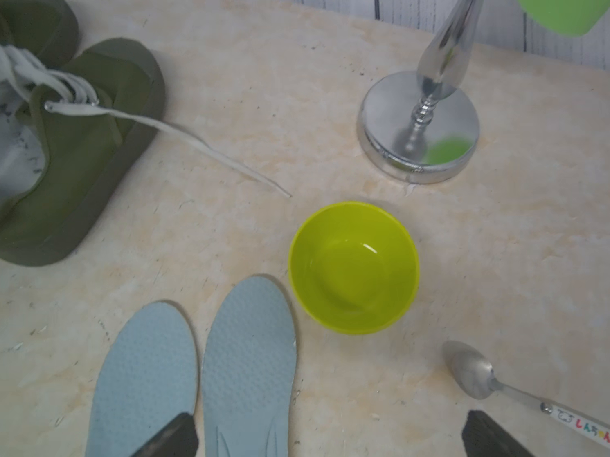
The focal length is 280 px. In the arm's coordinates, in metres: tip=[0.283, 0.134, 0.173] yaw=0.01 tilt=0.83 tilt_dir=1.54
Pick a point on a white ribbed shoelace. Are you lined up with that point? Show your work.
White ribbed shoelace: at (19, 67)
Spot straight below the gripper: (325, 388)
Gap right in the picture ≈ -0.266 m
Gap up in the picture ≈ 0.237 m
Picture right, in the arm's axes = (cos(yaw), sin(yaw)) = (cos(0.01), sin(0.01)) = (1.000, 0.010)
Picture up, in the arm's axes = (-sin(yaw), cos(yaw)) = (-0.010, 1.000)
Move = gap right * picture right + gap up * picture up = -0.266 * (1.000, 0.010) + 0.237 * (-0.010, 1.000) = (-0.268, 0.234) m
New position = tip + move = (0.283, 0.134) + (-0.268, 0.234) = (0.015, 0.368) m
Distance to move = sqrt((-0.268)^2 + 0.234^2) = 0.356 m
Lined up (within 0.02 m)? 0.356 >= 0.02, so no
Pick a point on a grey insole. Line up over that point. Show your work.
Grey insole: at (13, 152)
Spot straight below the gripper: (325, 388)
Gap right in the picture ≈ -0.276 m
Gap up in the picture ≈ 0.178 m
Picture right, in the arm's axes = (cos(yaw), sin(yaw)) = (cos(0.01), sin(0.01)) = (1.000, 0.010)
Picture up, in the arm's axes = (-sin(yaw), cos(yaw)) = (-0.010, 1.000)
Move = gap right * picture right + gap up * picture up = -0.276 * (1.000, 0.010) + 0.178 * (-0.010, 1.000) = (-0.278, 0.175) m
New position = tip + move = (0.283, 0.134) + (-0.278, 0.175) = (0.005, 0.309) m
Distance to move = sqrt((-0.278)^2 + 0.175^2) = 0.328 m
Lined up already (within 0.02 m)? 0.328 >= 0.02, so no
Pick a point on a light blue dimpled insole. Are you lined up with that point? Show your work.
Light blue dimpled insole: at (248, 373)
Spot straight below the gripper: (325, 388)
Gap right in the picture ≈ -0.069 m
Gap up in the picture ≈ 0.011 m
Picture right, in the arm's axes = (cos(yaw), sin(yaw)) = (cos(0.01), sin(0.01)) = (1.000, 0.010)
Picture up, in the arm's axes = (-sin(yaw), cos(yaw)) = (-0.010, 1.000)
Move = gap right * picture right + gap up * picture up = -0.069 * (1.000, 0.010) + 0.011 * (-0.010, 1.000) = (-0.069, 0.010) m
New position = tip + move = (0.283, 0.134) + (-0.069, 0.010) = (0.214, 0.144) m
Distance to move = sqrt((-0.069)^2 + 0.010^2) = 0.070 m
Lined up (within 0.02 m)? 0.070 >= 0.02, so no
